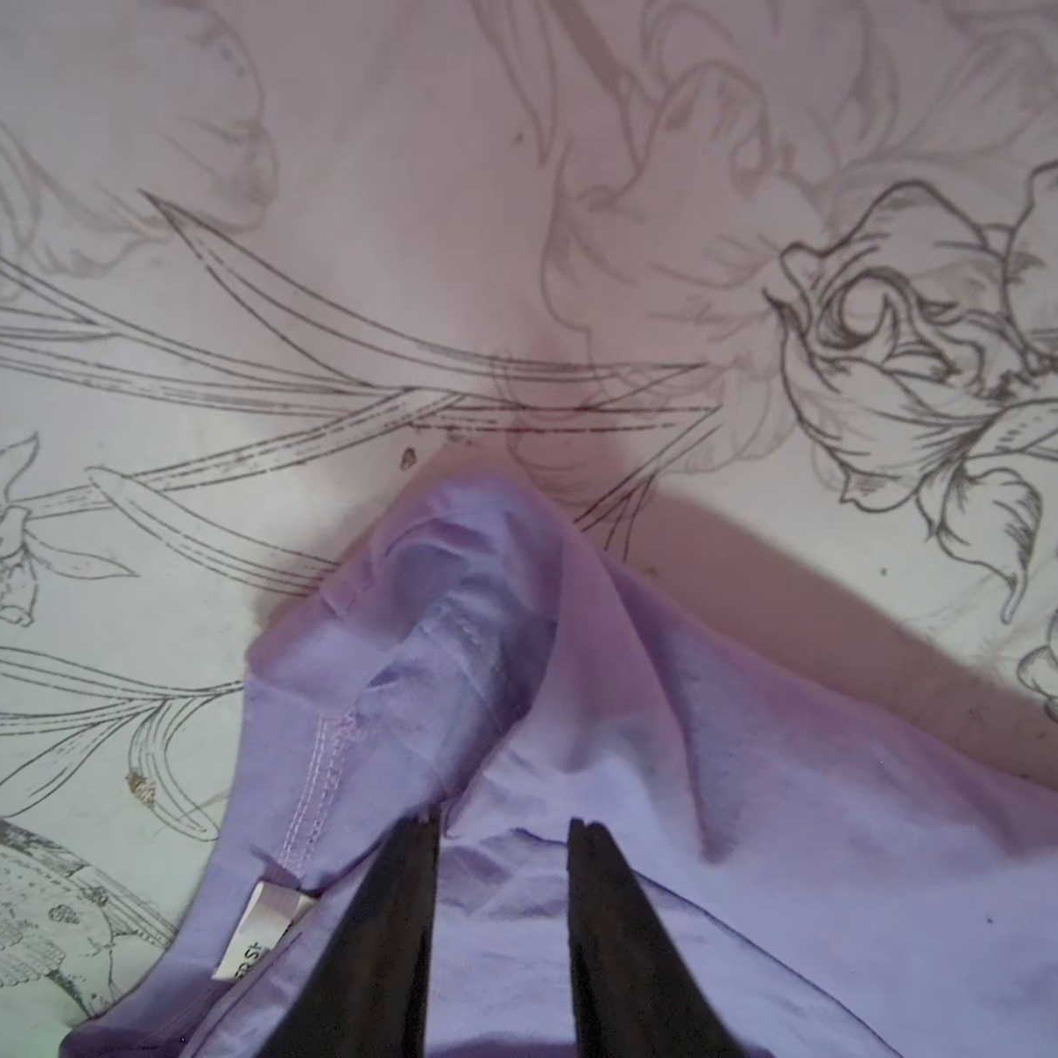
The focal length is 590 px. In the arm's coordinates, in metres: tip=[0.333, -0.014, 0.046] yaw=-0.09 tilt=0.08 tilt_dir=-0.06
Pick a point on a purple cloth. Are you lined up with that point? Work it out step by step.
Purple cloth: at (470, 689)
Going straight down, the gripper lands at: (493, 701)
Offset right in the picture ~ -0.004 m
Offset up in the picture ~ 0.003 m
Picture right, in the arm's axes = (cos(yaw), sin(yaw)) = (cos(-0.09), sin(-0.09)) = (0.996, -0.090)
Picture up, in the arm's axes = (-sin(yaw), cos(yaw)) = (0.090, 0.996)
Move = offset right * picture right + offset up * picture up = -0.004 * (0.996, -0.090) + 0.003 * (0.090, 0.996) = (-0.004, 0.003) m
Target = tip + move = (0.333, -0.014) + (-0.004, 0.003) = (0.329, -0.011) m
Length of the move = sqrt((-0.004)**2 + 0.003**2) = 0.005 m
Lined up (within 0.02 m)? 0.005 < 0.02, so yes
